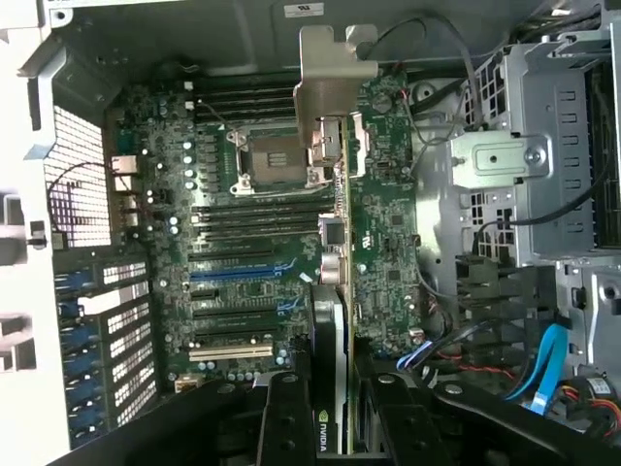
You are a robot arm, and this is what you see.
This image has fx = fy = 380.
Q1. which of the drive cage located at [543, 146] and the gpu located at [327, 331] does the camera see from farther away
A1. drive cage

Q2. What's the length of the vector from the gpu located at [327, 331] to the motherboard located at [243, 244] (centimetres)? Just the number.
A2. 28.1

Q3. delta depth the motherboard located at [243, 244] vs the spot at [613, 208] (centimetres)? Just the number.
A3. 8.6

